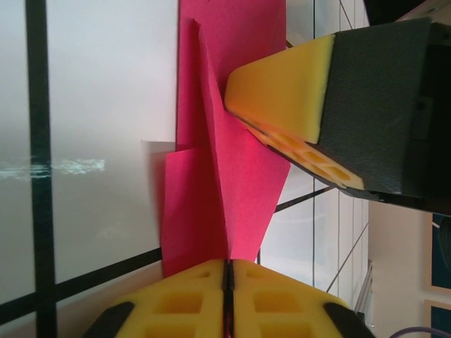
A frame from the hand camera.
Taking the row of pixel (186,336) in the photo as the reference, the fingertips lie above it.
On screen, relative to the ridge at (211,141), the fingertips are lower.
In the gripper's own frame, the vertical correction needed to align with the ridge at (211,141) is 3.8 centimeters up.
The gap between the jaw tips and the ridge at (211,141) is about 4.5 centimeters.
